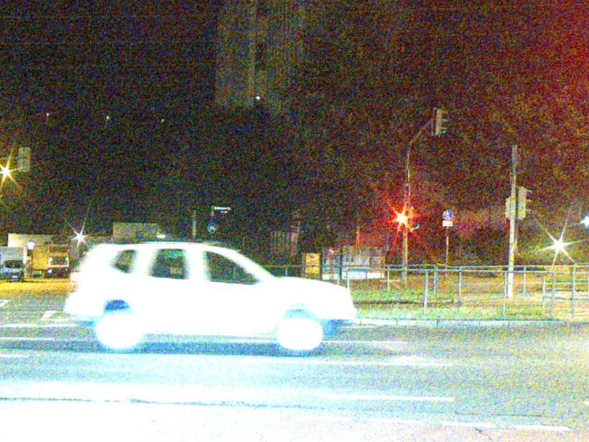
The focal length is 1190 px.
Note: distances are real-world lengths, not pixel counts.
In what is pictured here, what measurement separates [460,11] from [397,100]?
4762mm

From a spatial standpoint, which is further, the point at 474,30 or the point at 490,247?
the point at 490,247

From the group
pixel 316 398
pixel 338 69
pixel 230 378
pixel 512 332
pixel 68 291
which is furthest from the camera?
pixel 338 69

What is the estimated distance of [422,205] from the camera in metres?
51.9

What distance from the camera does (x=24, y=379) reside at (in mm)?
14032

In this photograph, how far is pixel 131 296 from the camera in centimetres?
1762

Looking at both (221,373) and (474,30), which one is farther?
(474,30)

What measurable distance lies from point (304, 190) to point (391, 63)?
259 inches

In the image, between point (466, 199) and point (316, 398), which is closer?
point (316, 398)

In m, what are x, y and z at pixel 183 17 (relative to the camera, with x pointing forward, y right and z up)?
(27.43, -2.56, 4.46)

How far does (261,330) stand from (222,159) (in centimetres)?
4098

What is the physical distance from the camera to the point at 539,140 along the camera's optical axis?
5375 centimetres

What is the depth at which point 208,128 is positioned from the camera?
59.5 metres

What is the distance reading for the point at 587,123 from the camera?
53043 millimetres

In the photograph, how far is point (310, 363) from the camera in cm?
1676

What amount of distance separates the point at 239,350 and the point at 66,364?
3.23m

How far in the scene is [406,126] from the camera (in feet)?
170

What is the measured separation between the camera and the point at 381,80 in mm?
58889

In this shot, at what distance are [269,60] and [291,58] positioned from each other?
9.71 metres

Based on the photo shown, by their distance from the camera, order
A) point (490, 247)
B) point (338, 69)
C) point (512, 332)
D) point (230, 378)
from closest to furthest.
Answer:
point (230, 378) → point (512, 332) → point (338, 69) → point (490, 247)

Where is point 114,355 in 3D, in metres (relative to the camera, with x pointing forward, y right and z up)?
(17.17, -2.61, -1.86)

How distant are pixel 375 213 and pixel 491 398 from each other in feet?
126

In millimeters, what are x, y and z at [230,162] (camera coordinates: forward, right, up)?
(58080, -3108, 2699)
